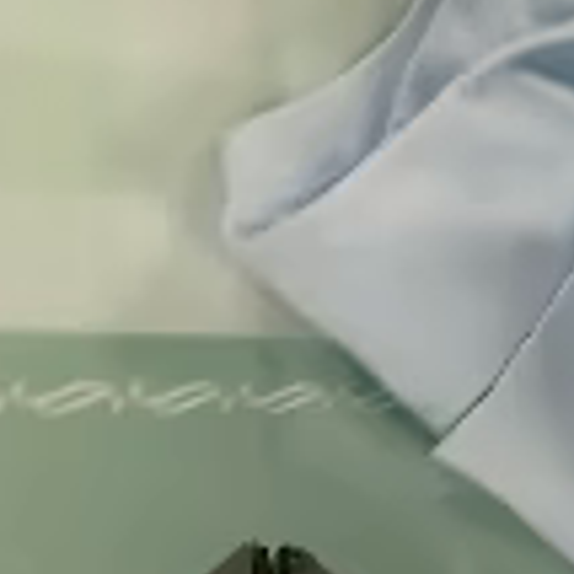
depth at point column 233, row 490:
38.0cm
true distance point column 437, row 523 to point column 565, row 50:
16.4cm
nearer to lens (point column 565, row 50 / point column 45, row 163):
point column 45, row 163
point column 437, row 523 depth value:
41.4cm
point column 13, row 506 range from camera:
34.7cm
